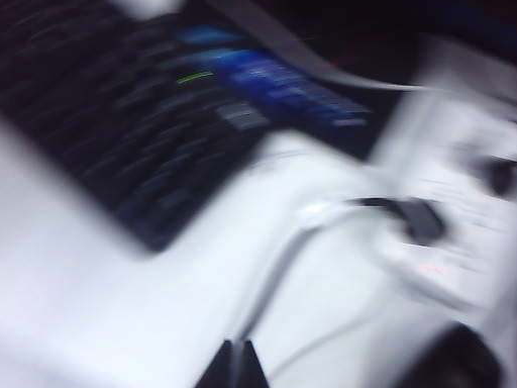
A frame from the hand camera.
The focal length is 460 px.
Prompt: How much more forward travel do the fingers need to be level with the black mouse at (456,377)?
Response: about 5.2 inches

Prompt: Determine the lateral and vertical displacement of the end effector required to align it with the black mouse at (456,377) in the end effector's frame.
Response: right by 5.0 inches, down by 8.0 inches

